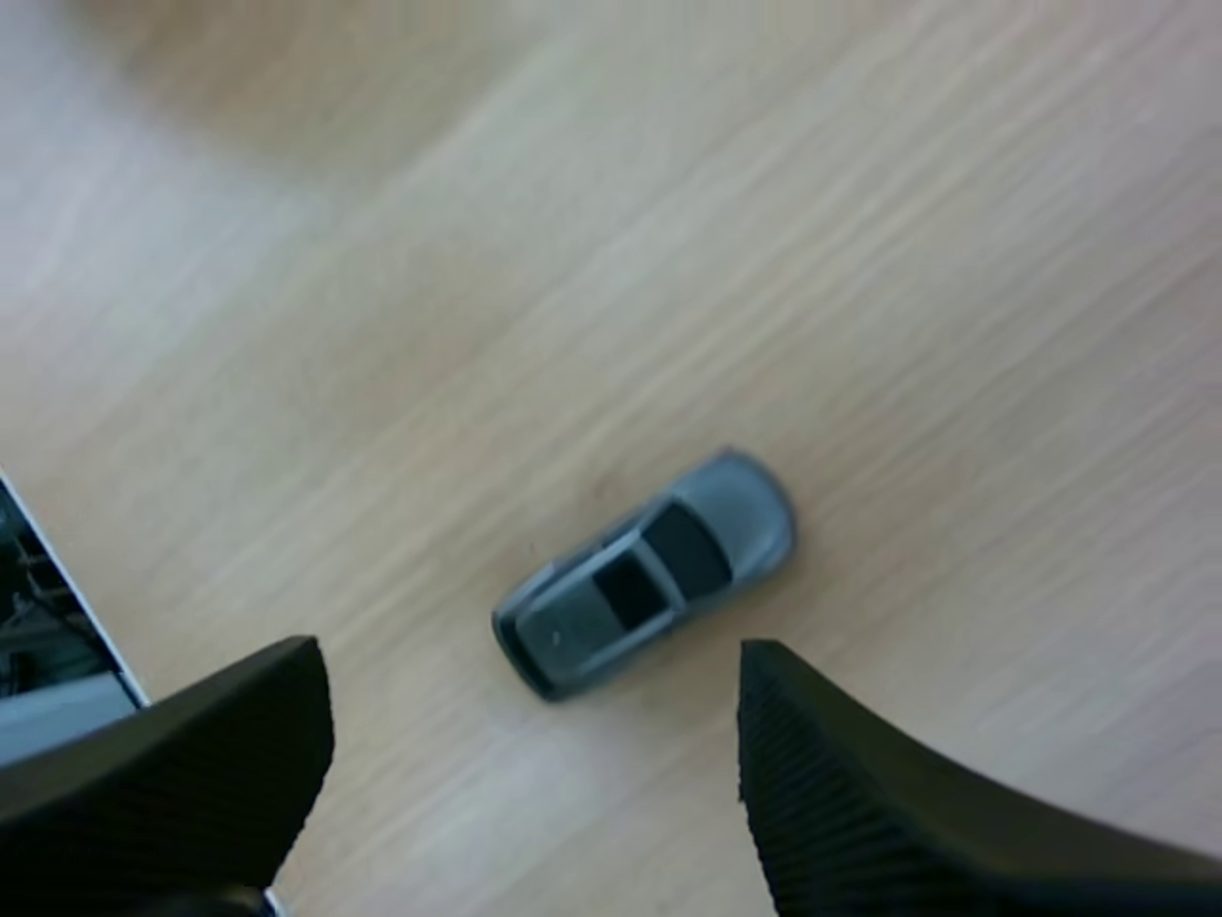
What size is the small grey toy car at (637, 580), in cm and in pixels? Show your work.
Physical size ≈ 6.5 cm
Opposite edges: (510, 660), (782, 490)
Size in the image = √((782 - 510)² + (660 - 490)²) = 321 px
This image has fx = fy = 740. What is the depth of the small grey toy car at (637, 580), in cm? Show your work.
Depth = focal length × physical size / size in the image = 740 × 6.5 / 321 = 15.0 cm
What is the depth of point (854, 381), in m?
0.161
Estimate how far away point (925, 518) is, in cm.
15.8
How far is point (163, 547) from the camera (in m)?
0.182
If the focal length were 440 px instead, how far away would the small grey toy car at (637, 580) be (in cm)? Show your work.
Depth = focal length × physical size / size in the image = 440 × 6.5 / 321 = 8.9 cm
